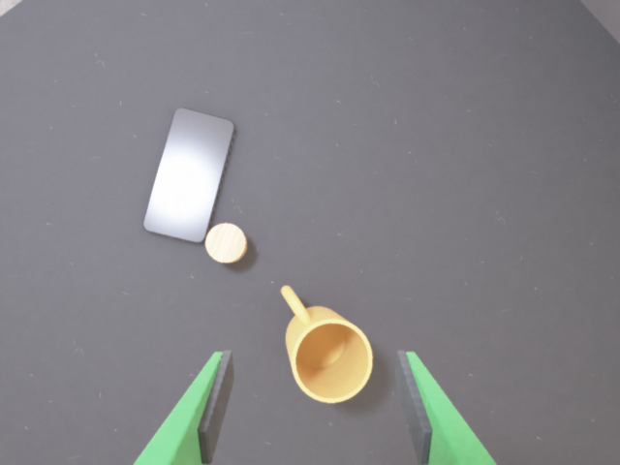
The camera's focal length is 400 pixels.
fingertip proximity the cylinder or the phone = The cylinder.
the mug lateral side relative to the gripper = Right.
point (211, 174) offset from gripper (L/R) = 4.4 inches to the left.
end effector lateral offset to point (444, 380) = 5.8 inches to the right.
